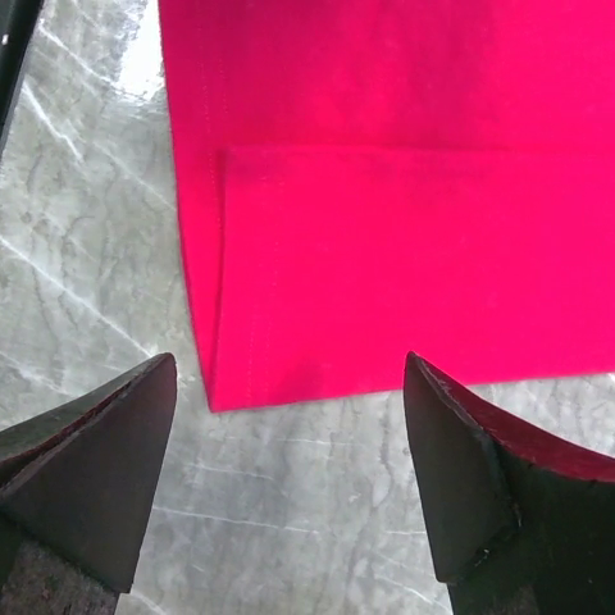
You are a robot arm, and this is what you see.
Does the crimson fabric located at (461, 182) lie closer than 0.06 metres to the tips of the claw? No.
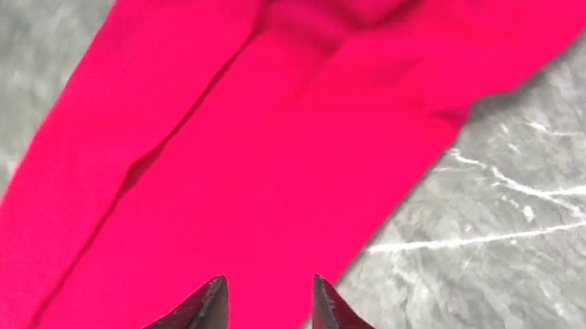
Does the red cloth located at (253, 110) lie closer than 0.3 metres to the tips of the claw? Yes.
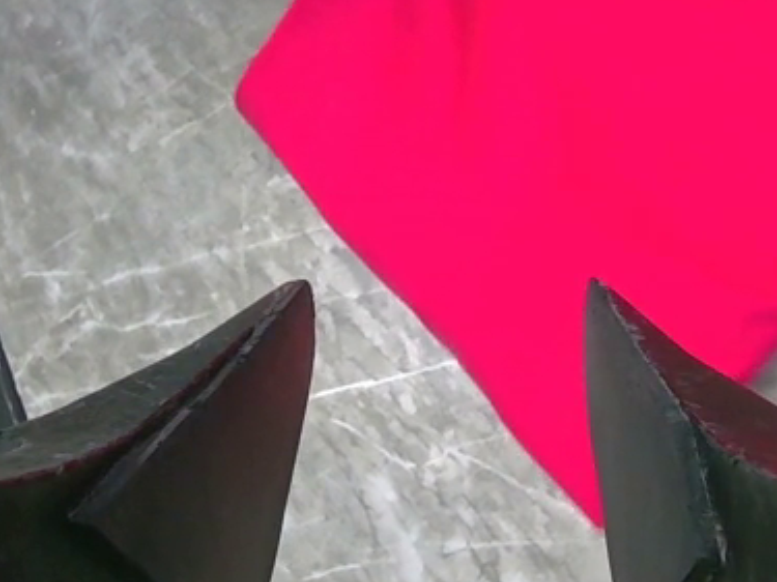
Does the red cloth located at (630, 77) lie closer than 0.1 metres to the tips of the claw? No.
